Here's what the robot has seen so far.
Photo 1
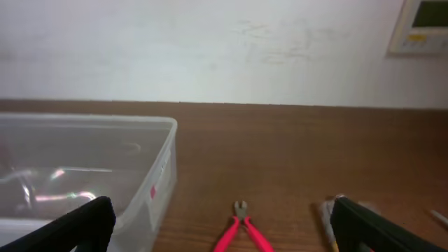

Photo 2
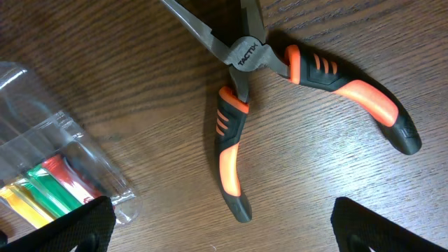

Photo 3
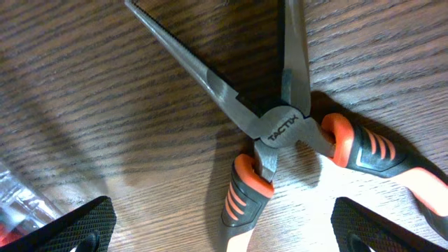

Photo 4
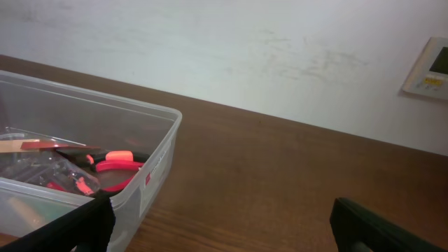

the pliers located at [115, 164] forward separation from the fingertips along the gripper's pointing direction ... 20.8 centimeters
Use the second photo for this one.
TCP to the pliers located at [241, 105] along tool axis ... 3.5 centimeters
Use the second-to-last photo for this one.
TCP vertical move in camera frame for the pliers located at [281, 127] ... Up
